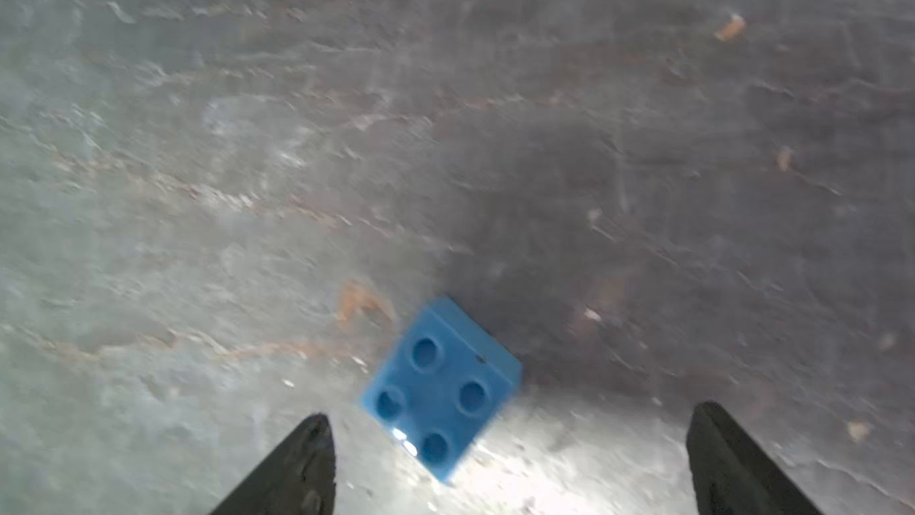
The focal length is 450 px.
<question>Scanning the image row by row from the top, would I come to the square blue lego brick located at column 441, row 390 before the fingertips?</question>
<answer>Yes.</answer>
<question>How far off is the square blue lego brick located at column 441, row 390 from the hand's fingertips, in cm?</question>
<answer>3.1 centimeters.</answer>
